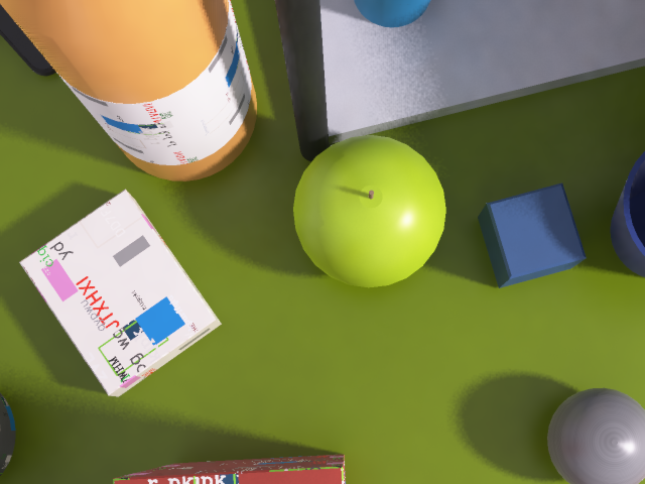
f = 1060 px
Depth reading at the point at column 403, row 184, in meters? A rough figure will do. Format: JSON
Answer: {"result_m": 0.55}
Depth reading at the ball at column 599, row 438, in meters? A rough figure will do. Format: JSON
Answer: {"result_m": 0.54}
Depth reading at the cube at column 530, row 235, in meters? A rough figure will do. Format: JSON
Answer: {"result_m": 0.57}
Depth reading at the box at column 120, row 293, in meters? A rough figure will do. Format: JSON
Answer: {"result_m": 0.59}
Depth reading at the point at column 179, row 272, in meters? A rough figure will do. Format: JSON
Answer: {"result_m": 0.59}
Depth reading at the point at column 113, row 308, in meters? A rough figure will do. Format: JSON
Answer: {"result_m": 0.59}
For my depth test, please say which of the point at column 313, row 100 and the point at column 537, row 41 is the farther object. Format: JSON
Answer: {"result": "point at column 537, row 41"}
